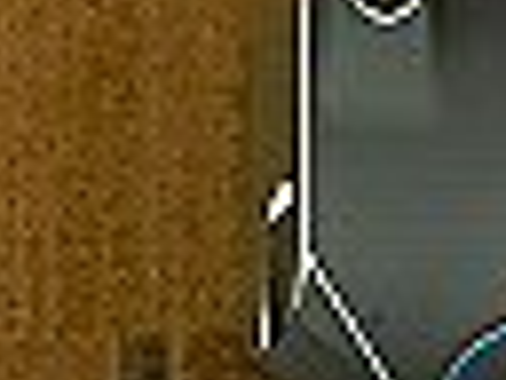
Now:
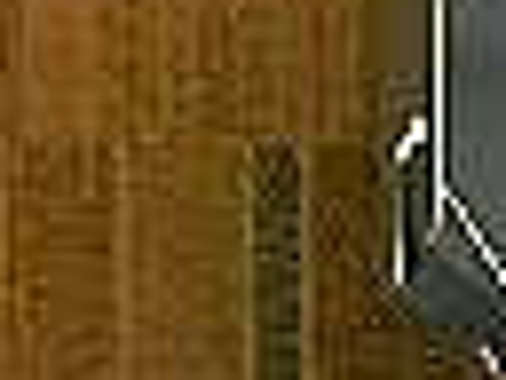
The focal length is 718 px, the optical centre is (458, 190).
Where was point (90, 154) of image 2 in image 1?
out of view
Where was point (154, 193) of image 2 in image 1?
out of view
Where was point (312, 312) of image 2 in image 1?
out of view
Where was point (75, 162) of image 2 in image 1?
out of view
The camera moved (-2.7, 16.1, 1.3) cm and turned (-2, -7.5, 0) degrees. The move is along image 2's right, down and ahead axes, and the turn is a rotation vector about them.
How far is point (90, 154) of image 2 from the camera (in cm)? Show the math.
Same point in image 1: out of view, so can't triangulate
Estimated depth: about 68.0 cm
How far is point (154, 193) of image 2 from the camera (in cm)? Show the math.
Same point in image 1: out of view, so can't triangulate
Estimated depth: about 69.0 cm
